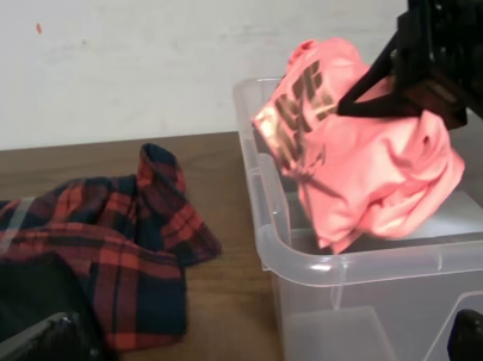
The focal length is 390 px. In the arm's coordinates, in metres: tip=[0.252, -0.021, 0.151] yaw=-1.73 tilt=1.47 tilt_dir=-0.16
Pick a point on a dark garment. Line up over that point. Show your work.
Dark garment: pixel (19, 291)
Going straight down, the gripper lands: below the picture
Error right in the picture ≈ -0.155 m
Error up in the picture ≈ 0.117 m
Picture right, in the arm's axes = (cos(yaw), sin(yaw)) = (cos(-1.73), sin(-1.73)) = (-0.159, -0.987)
Picture up, in the arm's axes = (-sin(yaw), cos(yaw)) = (0.987, -0.159)
Move = error right · picture right + error up · picture up = -0.155 · (-0.159, -0.987) + 0.117 · (0.987, -0.159) = (0.140, 0.134) m
New position = tip + move = (0.252, -0.021) + (0.140, 0.134) = (0.392, 0.113) m
Distance to move = √(0.140² + 0.134²) = 0.194 m
Lined up before moving (within 0.02 m)? 0.194 ≥ 0.02, so no
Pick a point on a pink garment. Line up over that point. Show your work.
Pink garment: pixel (375, 166)
Going straight down, the gripper lands: below the picture
Error right in the picture ≈ 0.078 m
Error up in the picture ≈ 0.163 m
Picture right, in the arm's axes = (cos(yaw), sin(yaw)) = (cos(-1.73), sin(-1.73)) = (-0.159, -0.987)
Picture up, in the arm's axes = (-sin(yaw), cos(yaw)) = (0.987, -0.159)
Move = error right · picture right + error up · picture up = 0.078 · (-0.159, -0.987) + 0.163 · (0.987, -0.159) = (0.148, -0.103) m
New position = tip + move = (0.252, -0.021) + (0.148, -0.103) = (0.400, -0.124) m
Distance to move = √(0.148² + (-0.103)²) = 0.180 m
Lined up before moving (within 0.02 m)? 0.180 ≥ 0.02, so no
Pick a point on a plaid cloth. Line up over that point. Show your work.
Plaid cloth: pixel (119, 224)
Going straight down, the gripper lands: below the picture
Error right in the picture ≈ -0.119 m
Error up in the picture ≈ 0.208 m
Picture right, in the arm's axes = (cos(yaw), sin(yaw)) = (cos(-1.73), sin(-1.73)) = (-0.159, -0.987)
Picture up, in the arm's axes = (-sin(yaw), cos(yaw)) = (0.987, -0.159)
Move = error right · picture right + error up · picture up = -0.119 · (-0.159, -0.987) + 0.208 · (0.987, -0.159) = (0.224, 0.084) m
New position = tip + move = (0.252, -0.021) + (0.224, 0.084) = (0.476, 0.063) m
Distance to move = √(0.224² + 0.084²) = 0.239 m
Lined up before moving (within 0.02 m)? 0.239 ≥ 0.02, so no
